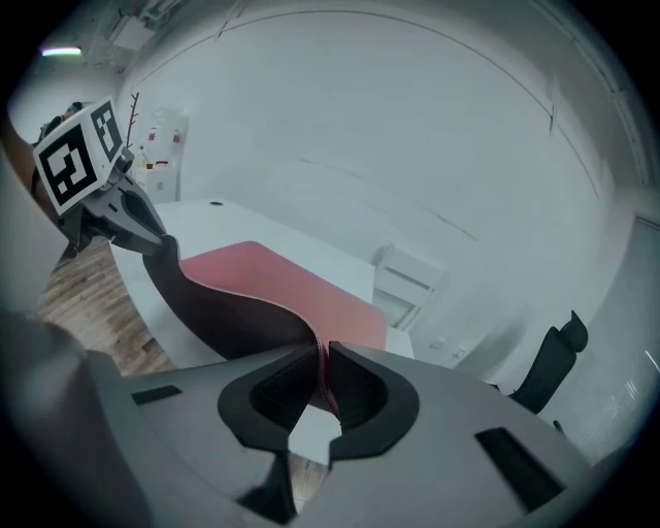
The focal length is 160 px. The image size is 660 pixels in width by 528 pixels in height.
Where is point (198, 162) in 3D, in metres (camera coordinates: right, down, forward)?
(-0.931, -0.740, 0.801)

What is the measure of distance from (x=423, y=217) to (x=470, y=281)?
0.485 m

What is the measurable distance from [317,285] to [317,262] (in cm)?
13.2

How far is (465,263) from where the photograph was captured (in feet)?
2.245

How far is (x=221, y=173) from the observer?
0.803 meters

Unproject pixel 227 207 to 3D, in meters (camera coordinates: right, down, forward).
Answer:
(-0.474, -0.270, 0.633)

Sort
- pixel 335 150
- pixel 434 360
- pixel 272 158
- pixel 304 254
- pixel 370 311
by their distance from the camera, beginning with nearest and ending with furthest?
pixel 370 311 < pixel 304 254 < pixel 335 150 < pixel 272 158 < pixel 434 360

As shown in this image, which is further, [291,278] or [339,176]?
[339,176]

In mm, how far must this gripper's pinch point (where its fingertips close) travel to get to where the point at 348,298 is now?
269

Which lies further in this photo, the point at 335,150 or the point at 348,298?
the point at 335,150

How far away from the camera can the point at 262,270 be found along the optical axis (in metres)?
0.336

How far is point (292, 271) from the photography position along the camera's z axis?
0.382 meters

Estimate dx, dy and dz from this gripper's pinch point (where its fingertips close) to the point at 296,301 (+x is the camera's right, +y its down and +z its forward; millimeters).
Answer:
(-56, 19, 194)

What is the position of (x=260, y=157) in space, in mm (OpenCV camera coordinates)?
(-374, -597, 719)

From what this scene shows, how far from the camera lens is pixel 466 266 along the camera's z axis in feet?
2.259

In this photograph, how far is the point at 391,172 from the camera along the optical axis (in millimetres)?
626

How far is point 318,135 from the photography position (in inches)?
24.61

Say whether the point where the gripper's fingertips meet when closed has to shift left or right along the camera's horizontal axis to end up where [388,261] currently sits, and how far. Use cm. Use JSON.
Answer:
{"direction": "right", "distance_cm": 29.8}

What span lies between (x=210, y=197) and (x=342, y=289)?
3.659ft

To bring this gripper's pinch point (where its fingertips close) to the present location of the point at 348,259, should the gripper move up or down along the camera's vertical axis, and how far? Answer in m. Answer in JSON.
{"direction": "up", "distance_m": 0.076}

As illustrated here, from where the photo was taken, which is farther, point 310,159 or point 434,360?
point 434,360

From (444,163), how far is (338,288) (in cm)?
75.2

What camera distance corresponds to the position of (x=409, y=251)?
2.401ft

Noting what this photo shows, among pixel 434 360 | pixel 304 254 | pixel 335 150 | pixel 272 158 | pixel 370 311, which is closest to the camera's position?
pixel 370 311

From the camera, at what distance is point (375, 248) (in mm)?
776

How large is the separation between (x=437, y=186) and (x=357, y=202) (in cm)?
39.6

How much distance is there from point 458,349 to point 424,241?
92.3 cm
